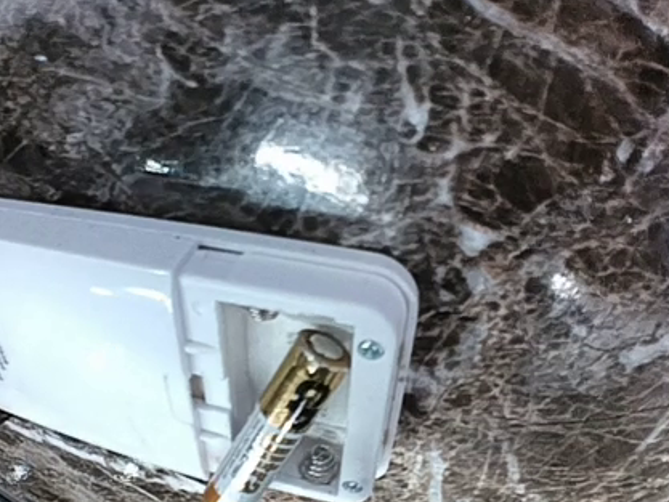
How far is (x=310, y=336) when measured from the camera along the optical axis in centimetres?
8.9

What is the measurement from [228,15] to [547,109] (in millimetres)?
46

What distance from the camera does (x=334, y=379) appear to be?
0.296 ft

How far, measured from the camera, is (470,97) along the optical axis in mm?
71

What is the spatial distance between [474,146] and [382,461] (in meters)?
0.063

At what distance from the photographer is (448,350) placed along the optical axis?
93 mm

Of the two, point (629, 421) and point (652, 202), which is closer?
point (652, 202)

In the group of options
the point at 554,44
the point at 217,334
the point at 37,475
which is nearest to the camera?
the point at 554,44

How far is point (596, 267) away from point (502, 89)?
0.101 ft

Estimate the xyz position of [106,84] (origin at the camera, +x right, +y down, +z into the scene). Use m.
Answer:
(-0.037, -0.028, 0.083)

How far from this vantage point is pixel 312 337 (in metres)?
0.089

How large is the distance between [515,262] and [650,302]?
0.078 feet

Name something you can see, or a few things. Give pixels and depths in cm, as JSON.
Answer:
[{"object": "remote", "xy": [68, 334], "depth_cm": 9.2}]

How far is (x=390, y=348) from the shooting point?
8.1cm

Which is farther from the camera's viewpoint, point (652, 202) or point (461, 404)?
point (461, 404)

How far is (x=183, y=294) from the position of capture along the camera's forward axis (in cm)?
8.2

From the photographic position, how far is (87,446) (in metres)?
0.148

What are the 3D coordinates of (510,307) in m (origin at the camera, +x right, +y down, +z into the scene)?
(0.029, 0.009, 0.085)
